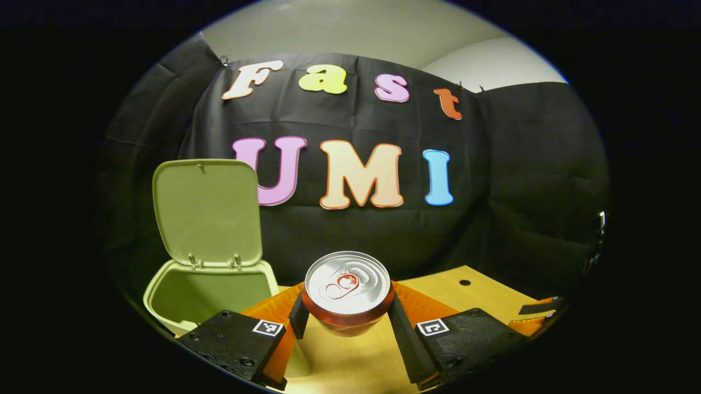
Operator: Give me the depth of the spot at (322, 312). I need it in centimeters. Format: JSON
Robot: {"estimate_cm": 8.9}
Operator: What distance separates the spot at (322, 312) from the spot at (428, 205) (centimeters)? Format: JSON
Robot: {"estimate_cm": 67.8}
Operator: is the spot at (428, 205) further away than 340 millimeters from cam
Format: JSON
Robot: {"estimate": true}
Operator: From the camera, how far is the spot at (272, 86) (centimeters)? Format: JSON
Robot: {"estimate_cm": 55.9}
